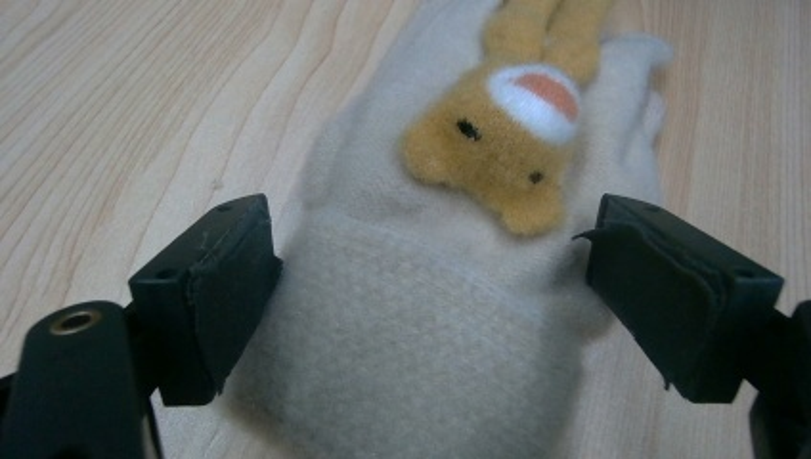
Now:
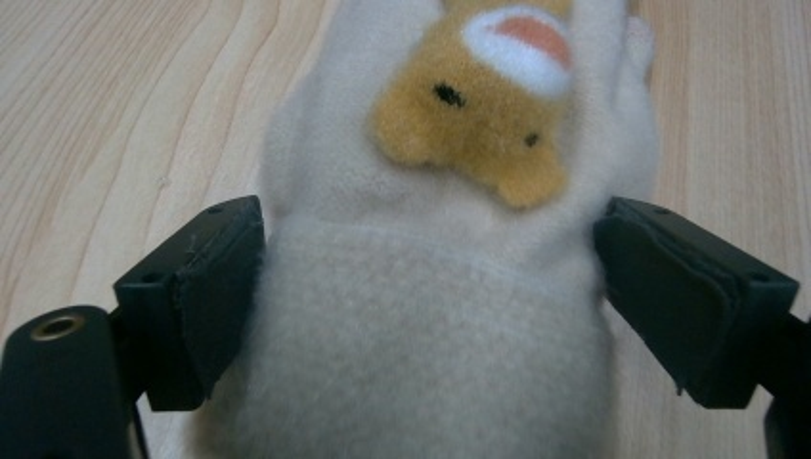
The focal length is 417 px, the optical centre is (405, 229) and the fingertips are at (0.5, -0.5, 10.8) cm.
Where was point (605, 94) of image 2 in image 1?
[615, 149]
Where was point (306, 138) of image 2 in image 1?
[348, 146]
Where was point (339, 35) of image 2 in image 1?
[391, 67]
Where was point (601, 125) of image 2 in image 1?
[607, 175]
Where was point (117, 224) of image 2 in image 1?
[173, 218]
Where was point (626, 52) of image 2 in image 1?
[641, 118]
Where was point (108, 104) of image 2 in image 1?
[172, 107]
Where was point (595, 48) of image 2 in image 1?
[612, 109]
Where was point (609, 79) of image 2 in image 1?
[621, 137]
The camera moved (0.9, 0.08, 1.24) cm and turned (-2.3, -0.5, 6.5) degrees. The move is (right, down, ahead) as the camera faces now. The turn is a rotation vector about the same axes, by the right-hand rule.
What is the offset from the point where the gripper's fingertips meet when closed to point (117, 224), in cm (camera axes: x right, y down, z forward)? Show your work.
Same point in image 1: (173, 218)
Lens distortion: small
Corrected for the turn = (173, 218) rotated by (2.3, 0.5, -6.5) degrees = (177, 227)
Parallax in x = 177 - 117 = 60 px
Pixels from centre = 177 - 405 = -228 px
Depth = (focal length * move right - pixels from centre * move ahead) / parallax = (417 * 0.9 - (-228) * 1.24) / 60 = (375.3 - (-282.72)) / 60 = 658.02 / 60 = 11.0 cm
Right of the camera = (x - centre x) * depth / focal length = (117 - 405) * 11.0 / 417 = -7.6 cm
Down from the camera = (y - centre y) * depth / focal length = (224 - 229) * 11.0 / 417 = -0.1 cm
Offset = (right, down, depth) - fingertips = (-7.6, -0.1, 11.0) - (0.5, -0.5, 10.8) = (-8.1, 0.4, 0.2) cm
Between the fingers? no
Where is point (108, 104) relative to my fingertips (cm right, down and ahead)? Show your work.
Same point in image 1: (172, 107)
Lens distortion: small
Corrected for the turn = (172, 107) rotated by (2.3, 0.5, -6.5) degrees = (161, 117)
Parallax in x = 161 - 108 = 53 px
Pixels from centre = 161 - 405 = -244 px
Depth = (focal length * move right - pixels from centre * move ahead) / parallax = (417 * 0.9 - (-244) * 1.24) / 53 = (375.3 - (-302.56)) / 53 = 677.86 / 53 = 12.8 cm
Right of the camera: about -9.3 cm
Down from the camera: about -3.9 cm
Offset = (right, down, depth) - fingertips = (-9.3, -3.9, 12.8) - (0.5, -0.5, 10.8) = (-9.8, -3.4, 2.0) cm
Between the fingers? no
